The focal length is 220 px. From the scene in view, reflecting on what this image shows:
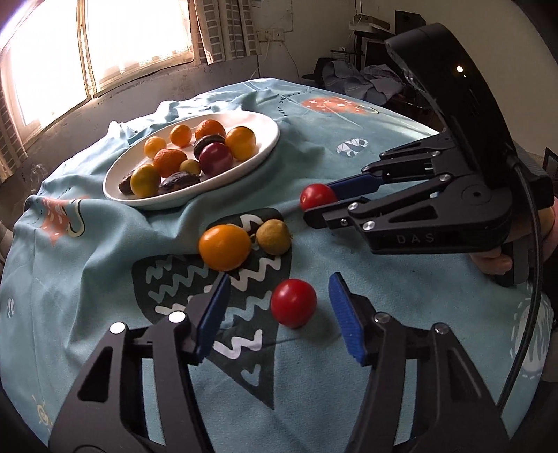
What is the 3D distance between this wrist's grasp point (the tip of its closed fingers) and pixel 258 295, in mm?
28

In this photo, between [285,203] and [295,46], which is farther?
[295,46]

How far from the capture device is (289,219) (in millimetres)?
191

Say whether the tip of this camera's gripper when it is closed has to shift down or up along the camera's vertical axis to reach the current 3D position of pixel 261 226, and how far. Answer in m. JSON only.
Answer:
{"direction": "up", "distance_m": 0.031}

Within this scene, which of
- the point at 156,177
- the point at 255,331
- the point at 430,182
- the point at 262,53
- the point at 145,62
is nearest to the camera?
the point at 430,182

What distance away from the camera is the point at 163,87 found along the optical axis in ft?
2.613

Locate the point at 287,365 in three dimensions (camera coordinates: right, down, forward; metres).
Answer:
(0.005, 0.088, 0.108)

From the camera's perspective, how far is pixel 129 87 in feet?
2.229

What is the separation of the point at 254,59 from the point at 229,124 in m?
0.982

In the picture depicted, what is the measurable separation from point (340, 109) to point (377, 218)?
35.1 cm

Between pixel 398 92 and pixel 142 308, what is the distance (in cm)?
122.1

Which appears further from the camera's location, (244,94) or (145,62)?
(145,62)

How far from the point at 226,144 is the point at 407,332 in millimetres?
242

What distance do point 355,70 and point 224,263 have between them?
139.4 centimetres

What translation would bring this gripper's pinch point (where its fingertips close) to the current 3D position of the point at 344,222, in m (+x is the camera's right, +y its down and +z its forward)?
(0.044, -0.034, 0.008)

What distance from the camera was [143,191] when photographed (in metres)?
0.198

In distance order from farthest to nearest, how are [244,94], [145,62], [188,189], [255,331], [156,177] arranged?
1. [145,62]
2. [244,94]
3. [156,177]
4. [188,189]
5. [255,331]

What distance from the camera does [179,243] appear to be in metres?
0.150

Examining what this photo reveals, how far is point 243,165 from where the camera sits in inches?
7.59

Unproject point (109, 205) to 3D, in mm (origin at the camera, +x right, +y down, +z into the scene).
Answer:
(-165, -15, 159)

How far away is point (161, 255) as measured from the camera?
16.1 centimetres

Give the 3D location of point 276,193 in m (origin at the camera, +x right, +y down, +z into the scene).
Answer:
(-0.003, -0.028, 0.216)

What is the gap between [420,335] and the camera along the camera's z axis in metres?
0.062

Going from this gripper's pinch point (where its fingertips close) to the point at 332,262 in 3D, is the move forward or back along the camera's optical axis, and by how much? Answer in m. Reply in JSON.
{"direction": "forward", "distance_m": 0.030}

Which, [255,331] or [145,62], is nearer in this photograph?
[255,331]

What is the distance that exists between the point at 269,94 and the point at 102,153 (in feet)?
1.410

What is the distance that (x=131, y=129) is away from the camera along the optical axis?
0.416 m
